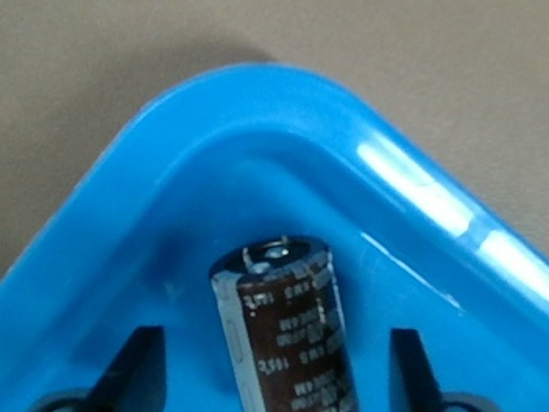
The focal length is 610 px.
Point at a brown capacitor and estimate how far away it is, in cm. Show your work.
Pixel: (290, 353)
Opposite edges: (231, 359), (345, 337)
Size in pixels = √((345 - 231)² + (359 - 337)²) = 116 px
True size ≈ 2.7 cm
Depth = focal length × true size / size in pixels = 610 × 2.7 / 116 = 14.2 cm
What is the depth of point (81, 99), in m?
0.149
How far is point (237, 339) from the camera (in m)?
0.136
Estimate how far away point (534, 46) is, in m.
0.168
